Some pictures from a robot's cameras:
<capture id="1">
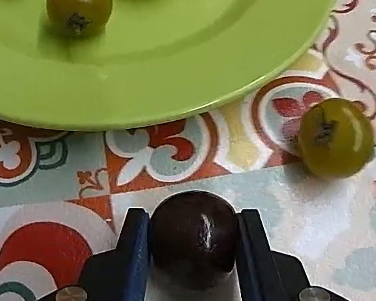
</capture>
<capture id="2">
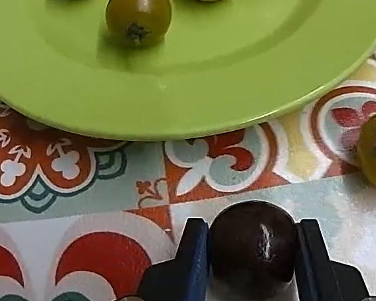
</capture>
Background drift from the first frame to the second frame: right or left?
right

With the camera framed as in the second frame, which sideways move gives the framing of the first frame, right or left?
right

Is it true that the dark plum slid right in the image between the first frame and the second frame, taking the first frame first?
yes

